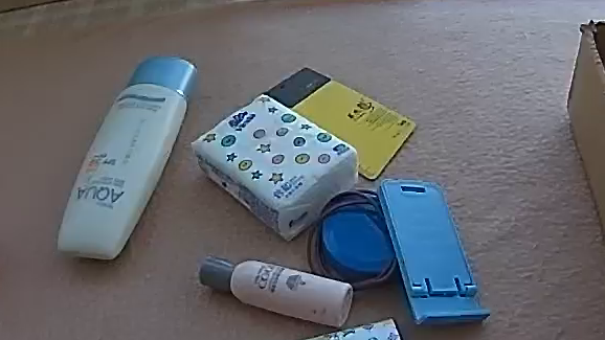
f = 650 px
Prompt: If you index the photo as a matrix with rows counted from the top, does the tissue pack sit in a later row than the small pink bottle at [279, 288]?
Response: No

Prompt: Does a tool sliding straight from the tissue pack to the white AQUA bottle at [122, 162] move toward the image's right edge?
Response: No

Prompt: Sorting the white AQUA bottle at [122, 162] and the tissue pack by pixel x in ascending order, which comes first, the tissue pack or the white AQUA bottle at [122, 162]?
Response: The white AQUA bottle

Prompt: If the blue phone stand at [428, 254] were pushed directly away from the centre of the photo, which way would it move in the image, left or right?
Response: Right

